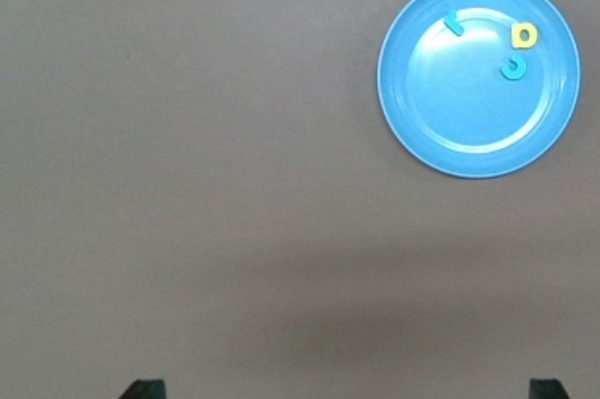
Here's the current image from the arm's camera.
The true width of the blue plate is 19.8 cm.
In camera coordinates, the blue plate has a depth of 61.5 cm.
